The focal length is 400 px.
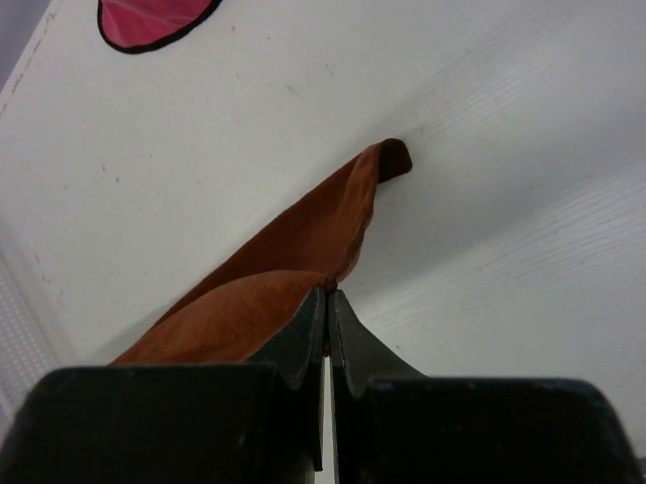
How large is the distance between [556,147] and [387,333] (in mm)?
222

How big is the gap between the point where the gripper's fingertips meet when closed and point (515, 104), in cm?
23.9

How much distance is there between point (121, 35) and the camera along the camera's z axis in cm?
40.4

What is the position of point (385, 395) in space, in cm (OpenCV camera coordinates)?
(0.4, 1.2, 3.3)

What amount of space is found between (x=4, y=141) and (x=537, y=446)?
0.747 metres

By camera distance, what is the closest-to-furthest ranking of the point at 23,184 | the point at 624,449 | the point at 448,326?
the point at 624,449, the point at 448,326, the point at 23,184

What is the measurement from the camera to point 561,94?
0.283 meters

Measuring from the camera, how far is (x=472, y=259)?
0.343 metres

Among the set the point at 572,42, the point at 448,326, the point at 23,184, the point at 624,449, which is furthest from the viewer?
the point at 23,184

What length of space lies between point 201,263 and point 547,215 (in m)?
0.369

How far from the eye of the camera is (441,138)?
1.067 ft

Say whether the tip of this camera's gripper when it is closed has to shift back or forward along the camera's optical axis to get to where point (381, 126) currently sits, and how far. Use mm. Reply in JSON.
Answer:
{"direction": "forward", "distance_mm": 193}

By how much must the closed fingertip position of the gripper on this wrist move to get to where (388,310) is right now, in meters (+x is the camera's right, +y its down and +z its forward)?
(0.057, 0.043, 0.241)

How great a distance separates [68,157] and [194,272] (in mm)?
239

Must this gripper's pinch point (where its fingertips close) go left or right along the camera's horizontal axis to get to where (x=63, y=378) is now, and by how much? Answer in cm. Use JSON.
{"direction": "left", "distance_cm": 2.1}

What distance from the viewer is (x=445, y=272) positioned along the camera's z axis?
356 mm

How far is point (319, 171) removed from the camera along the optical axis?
379mm

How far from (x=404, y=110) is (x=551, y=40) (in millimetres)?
113

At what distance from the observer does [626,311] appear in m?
0.305

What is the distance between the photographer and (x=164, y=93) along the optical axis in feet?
1.402

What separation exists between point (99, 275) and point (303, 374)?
595mm

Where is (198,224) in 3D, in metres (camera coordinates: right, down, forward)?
(-0.154, -0.028, 0.461)

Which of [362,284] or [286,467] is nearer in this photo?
[286,467]

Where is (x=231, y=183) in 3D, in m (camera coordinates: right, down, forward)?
(-0.106, -0.070, 0.425)

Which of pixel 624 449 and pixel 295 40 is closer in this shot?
pixel 624 449

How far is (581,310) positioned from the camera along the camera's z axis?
12.53 inches

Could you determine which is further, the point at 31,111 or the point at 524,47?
the point at 31,111
